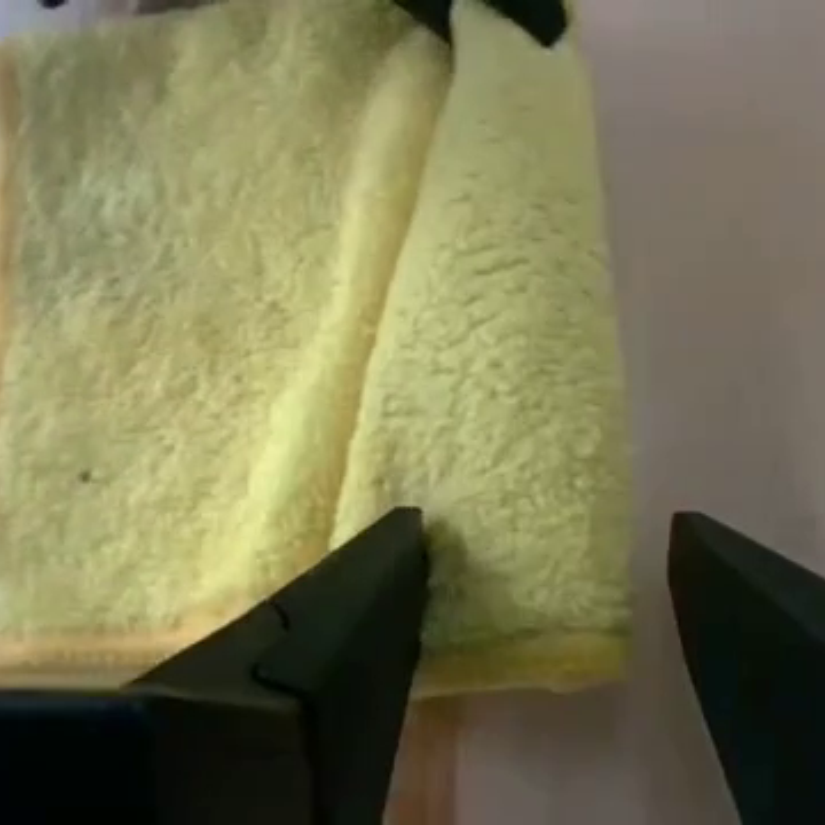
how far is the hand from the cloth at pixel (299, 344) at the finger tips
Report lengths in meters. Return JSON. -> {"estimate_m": 0.064}
